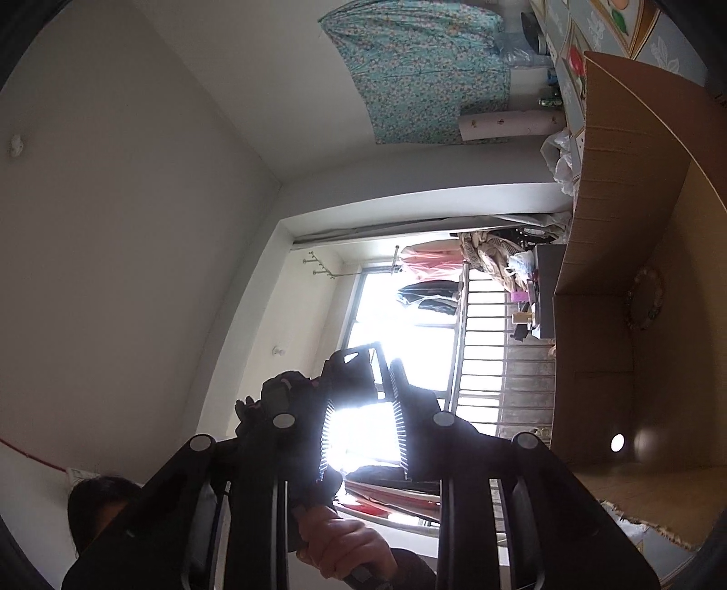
**Question:** How much distance lies between pixel (132,315) and pixel (314,102), point to point (meters)? Digits only.
**Answer:** 2.09

**Question:** Taking 4.1 meters as the threshold, is pixel (298,218) beyond it from the camera? True or false?
**Answer:** False

**Question:** Tell me if pixel (490,428) is nearer to the camera than 1.4 meters. True or false?
**Answer:** False

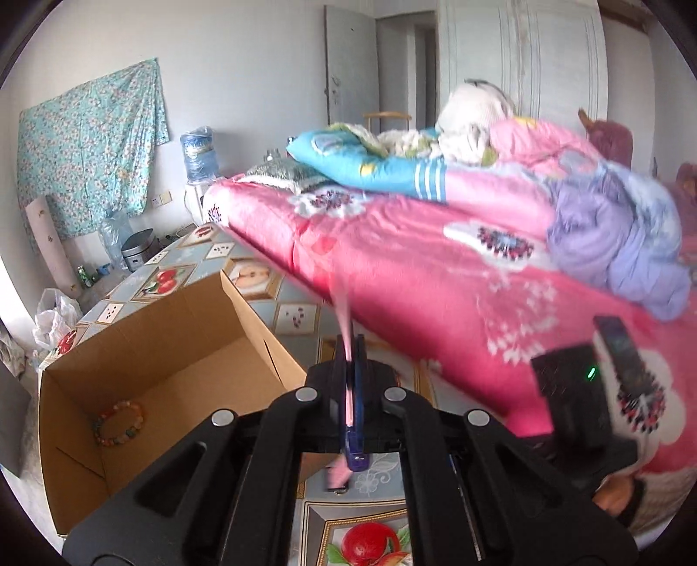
**Question:** How much distance lies between pixel (406,432) and pixel (313,308), point to point (meters)? Digits only.
**Answer:** 0.34

**Question:** Taking 0.8 meters as the threshold, is pixel (133,274) beyond it from the camera? True or false?
**Answer:** False

**Question:** Tell me if pixel (323,288) is nearer to the camera than 0.6 meters. True or false?
**Answer:** True

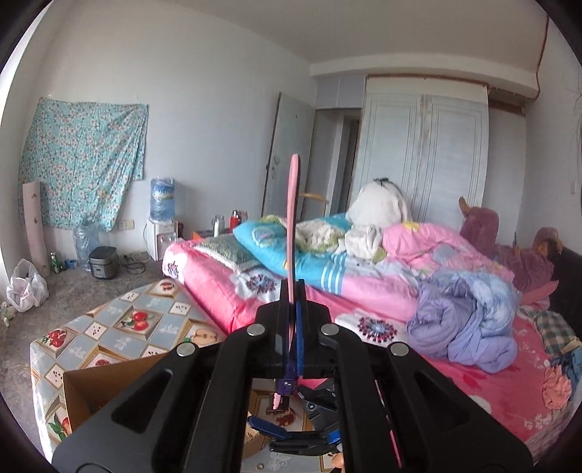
**Question:** How much distance lies between pixel (337,171) and pixel (251,183), point to point (meters)? Digits only.
**Answer:** 1.52

**Question:** Taking 5 meters as the threshold, is pixel (251,183) beyond it from the camera? True or false?
**Answer:** False

**Question:** Tell me if pixel (337,171) is nearer to the camera than 2 meters. True or false?
**Answer:** False

